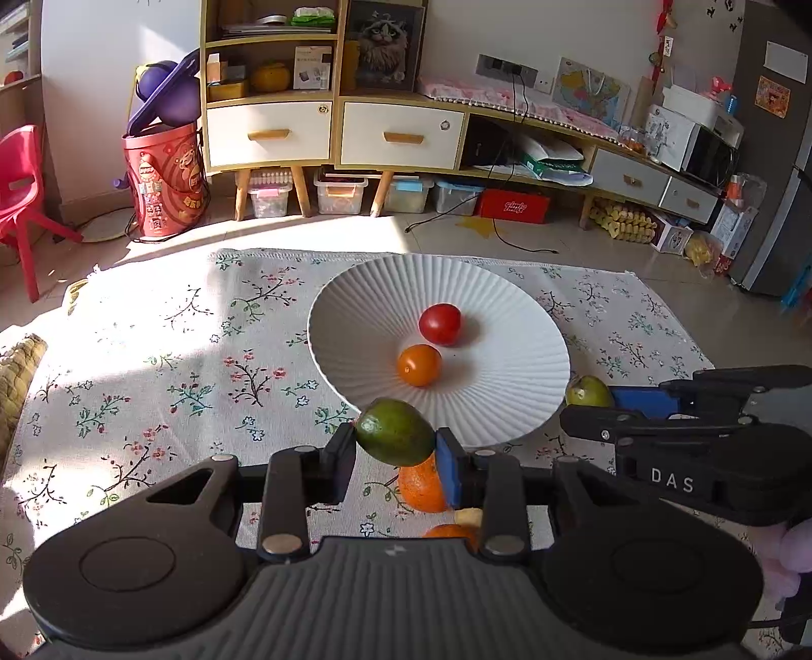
<question>Using a camera frame where z increases straight out from the lens, is the z value of the red tomato at (441,322) smaller than that of the green fruit at (393,431)?</question>
<answer>No.</answer>
<question>To make the green fruit at (393,431) as far from the camera as the orange fruit at (421,360), which way would the green fruit at (393,431) need to move, away from the camera or toward the camera?</question>
<answer>Away from the camera.</answer>
